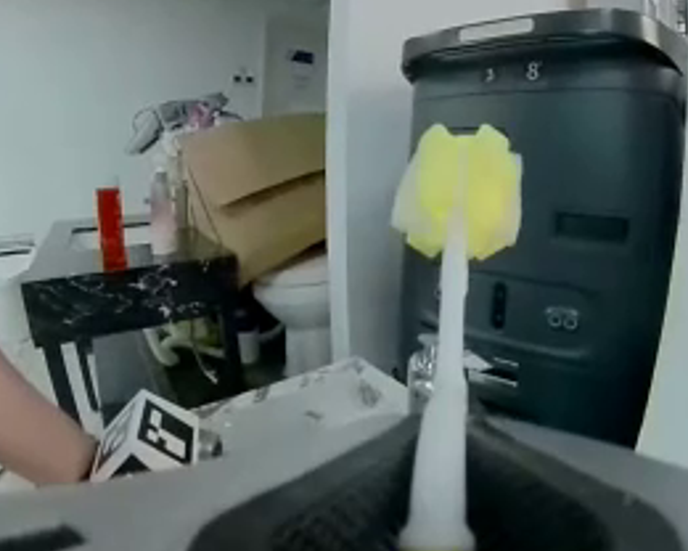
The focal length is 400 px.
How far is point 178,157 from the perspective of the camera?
1.134m

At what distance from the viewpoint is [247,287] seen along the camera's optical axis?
58.09 inches

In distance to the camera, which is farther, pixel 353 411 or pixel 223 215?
pixel 223 215

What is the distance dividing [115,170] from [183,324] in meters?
2.203

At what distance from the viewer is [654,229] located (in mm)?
471

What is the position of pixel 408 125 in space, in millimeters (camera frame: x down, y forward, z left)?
(-390, 987, -158)

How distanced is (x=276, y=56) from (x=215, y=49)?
1.876 ft

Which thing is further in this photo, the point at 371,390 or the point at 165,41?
the point at 165,41

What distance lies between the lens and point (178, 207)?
4.170 ft

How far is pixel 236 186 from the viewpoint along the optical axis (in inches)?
44.08

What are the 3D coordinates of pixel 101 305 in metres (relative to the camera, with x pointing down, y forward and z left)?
(0.076, 0.893, 0.550)

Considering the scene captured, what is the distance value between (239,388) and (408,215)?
3.737ft

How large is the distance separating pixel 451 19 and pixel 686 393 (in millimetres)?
1122

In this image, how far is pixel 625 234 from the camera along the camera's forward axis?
0.489 meters

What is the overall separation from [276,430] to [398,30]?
0.924m

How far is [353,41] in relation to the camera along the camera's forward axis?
0.845 metres

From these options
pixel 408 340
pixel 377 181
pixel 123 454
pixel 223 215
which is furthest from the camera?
pixel 223 215

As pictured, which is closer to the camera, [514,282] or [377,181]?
[514,282]

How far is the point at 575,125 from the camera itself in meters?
0.501

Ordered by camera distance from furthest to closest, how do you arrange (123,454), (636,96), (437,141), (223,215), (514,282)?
1. (223,215)
2. (514,282)
3. (636,96)
4. (123,454)
5. (437,141)

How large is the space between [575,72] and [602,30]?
8.7 centimetres

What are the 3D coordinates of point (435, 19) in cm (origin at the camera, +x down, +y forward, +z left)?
(-70.3, 94.6, -22.1)

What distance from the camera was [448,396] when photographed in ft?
0.368
